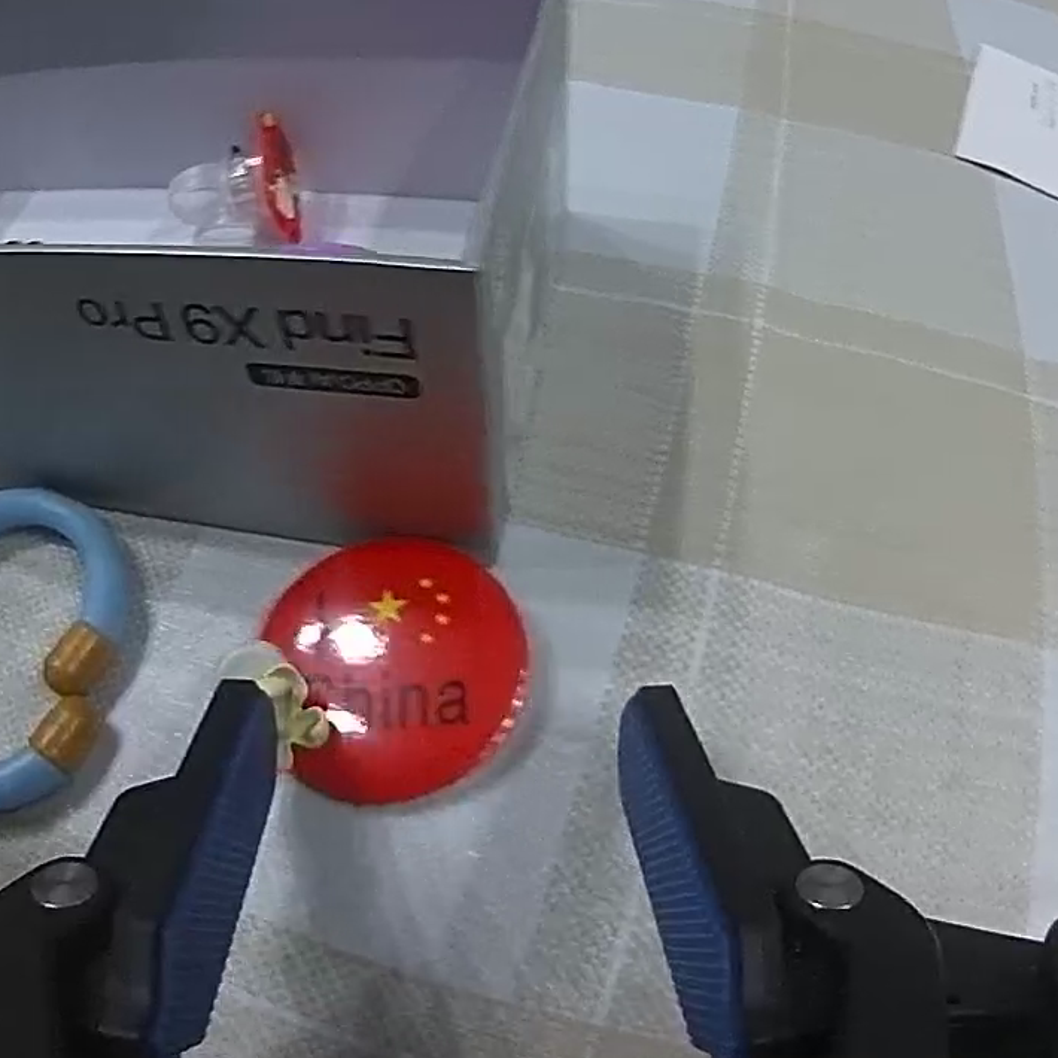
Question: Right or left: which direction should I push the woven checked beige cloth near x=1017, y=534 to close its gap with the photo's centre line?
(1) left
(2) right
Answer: (1) left

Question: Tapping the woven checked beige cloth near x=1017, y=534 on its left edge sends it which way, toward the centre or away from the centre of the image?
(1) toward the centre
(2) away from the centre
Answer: (2) away from the centre

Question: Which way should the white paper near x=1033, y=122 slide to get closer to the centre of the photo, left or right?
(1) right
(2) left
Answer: (2) left

